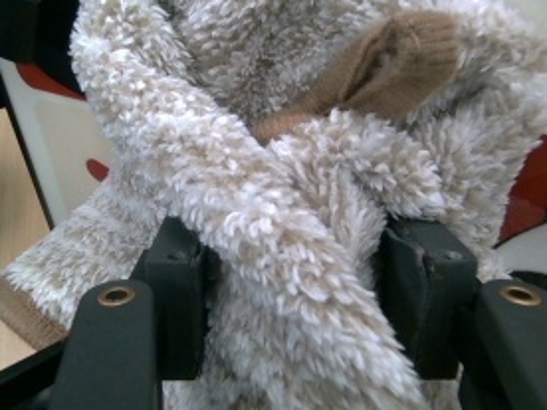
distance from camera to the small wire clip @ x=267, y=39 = not in the image
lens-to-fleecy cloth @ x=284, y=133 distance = 9 centimetres
